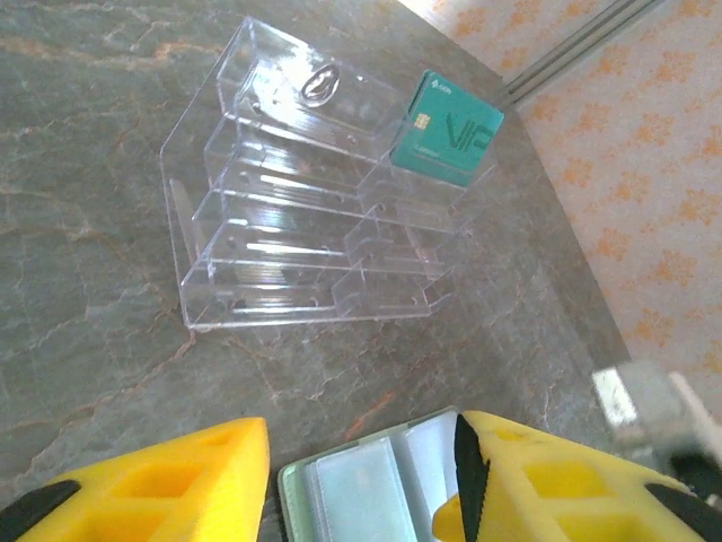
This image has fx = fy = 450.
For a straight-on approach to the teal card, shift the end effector 6 cm right and 3 cm up.
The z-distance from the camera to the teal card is 28 cm.
